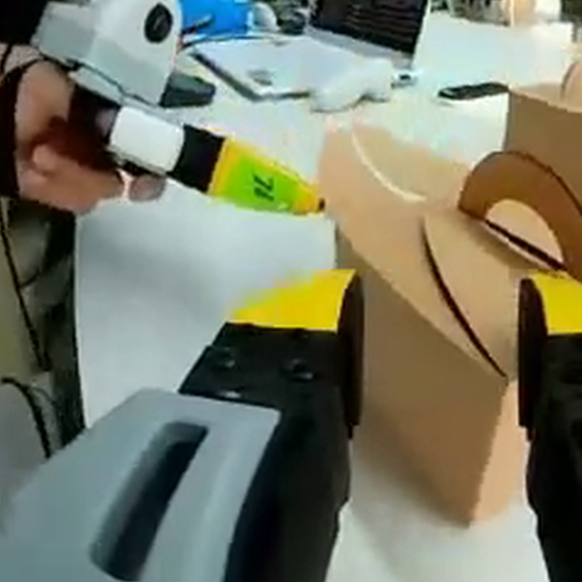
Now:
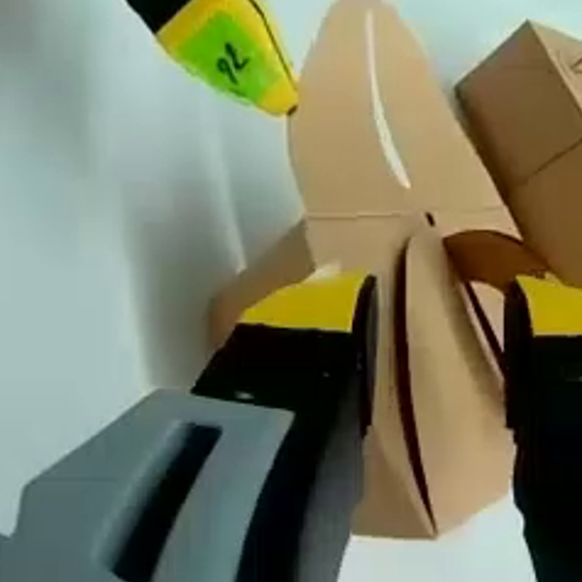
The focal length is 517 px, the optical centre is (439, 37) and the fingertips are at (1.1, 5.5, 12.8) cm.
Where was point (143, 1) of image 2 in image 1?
[194, 180]
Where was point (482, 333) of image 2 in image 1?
[526, 252]
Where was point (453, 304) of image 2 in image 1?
[484, 238]
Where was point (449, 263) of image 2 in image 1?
[464, 216]
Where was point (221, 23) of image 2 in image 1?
[245, 165]
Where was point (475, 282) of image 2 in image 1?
[495, 209]
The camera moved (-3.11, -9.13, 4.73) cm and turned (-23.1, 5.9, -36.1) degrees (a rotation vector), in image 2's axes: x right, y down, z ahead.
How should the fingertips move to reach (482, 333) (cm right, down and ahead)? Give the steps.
In image 1: (526, 252)
Lens distortion: too large to triangulate
Estimated depth: about 13.7 cm
Right of the camera: about 1.3 cm
Down from the camera: about 8.9 cm
From the fingertips = (right, down, depth) - fingertips = (1.3, 8.9, 13.7) - (1.1, 5.5, 12.8) = (0.2, 3.4, 0.9) cm
Would the fingertips close on that exact spot? no
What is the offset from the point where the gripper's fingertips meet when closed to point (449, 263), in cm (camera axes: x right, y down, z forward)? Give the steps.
In image 1: (464, 216)
Lens distortion: large, but it mostly cancels out here
Without the rotation = (464, 216) rotated by (23.1, -5.9, 36.1) degrees = (371, -21)
Shift in y = -21 - 263 = -284 px
Pixels from centre = -21 - 37 = -58 px
Depth = (focal length * move down - pixels from centre * move ahead) / shift = (517 * (-9.13) - (-58) * 4.73) / (-284) = (-4720.21 - (-274.34)) / (-284) = -4445.87 / (-284) = 15.7 cm
Right of the camera: about 0.3 cm
Down from the camera: about 7.4 cm
From the fingertips = (right, down, depth) - fingertips = (0.3, 7.4, 15.7) - (1.1, 5.5, 12.8) = (-0.8, 1.9, 2.9) cm
Would the fingertips close on that exact spot? no
